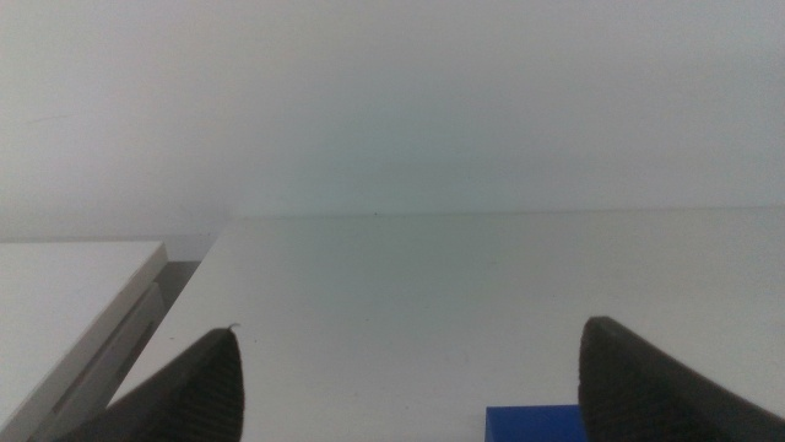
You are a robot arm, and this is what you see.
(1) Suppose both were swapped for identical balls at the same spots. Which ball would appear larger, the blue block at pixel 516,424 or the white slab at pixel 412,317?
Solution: the blue block
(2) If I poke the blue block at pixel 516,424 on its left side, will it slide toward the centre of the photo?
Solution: no
